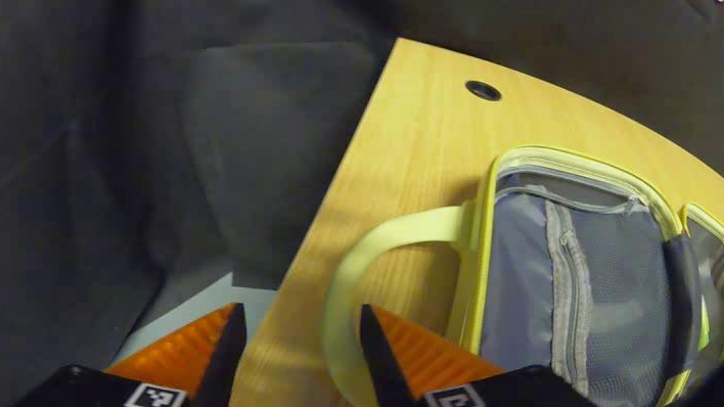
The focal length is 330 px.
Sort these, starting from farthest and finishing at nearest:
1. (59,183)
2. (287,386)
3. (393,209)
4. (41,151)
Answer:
(59,183) → (41,151) → (393,209) → (287,386)

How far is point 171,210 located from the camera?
0.613m

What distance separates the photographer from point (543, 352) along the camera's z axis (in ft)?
0.546

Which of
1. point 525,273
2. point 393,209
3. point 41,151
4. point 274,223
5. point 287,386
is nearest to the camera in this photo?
point 287,386

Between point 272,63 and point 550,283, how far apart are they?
524 mm

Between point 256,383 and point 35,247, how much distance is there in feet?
1.626

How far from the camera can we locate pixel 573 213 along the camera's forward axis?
0.819 ft

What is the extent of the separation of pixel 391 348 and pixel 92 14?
0.552 metres

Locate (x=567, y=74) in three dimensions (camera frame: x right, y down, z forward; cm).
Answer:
(39.3, -24.7, 46.7)

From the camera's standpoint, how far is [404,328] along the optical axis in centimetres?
12.8

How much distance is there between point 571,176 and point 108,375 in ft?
1.111

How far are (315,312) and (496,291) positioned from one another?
0.378ft

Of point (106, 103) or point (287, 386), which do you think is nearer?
point (287, 386)

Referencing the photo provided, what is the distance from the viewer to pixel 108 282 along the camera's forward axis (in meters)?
0.534

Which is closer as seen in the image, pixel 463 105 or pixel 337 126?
pixel 463 105

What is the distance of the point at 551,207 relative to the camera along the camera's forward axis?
249 millimetres

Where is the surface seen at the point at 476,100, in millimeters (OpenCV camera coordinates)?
(158, -149, 397)

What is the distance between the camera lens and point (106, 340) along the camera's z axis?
574mm

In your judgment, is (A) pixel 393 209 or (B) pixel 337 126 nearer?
(A) pixel 393 209

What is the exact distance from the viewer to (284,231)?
2.463ft

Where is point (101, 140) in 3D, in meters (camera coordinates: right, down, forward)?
(-0.427, -0.108, 0.401)

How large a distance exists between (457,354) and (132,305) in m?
0.841

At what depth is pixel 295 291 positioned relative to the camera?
18.7cm
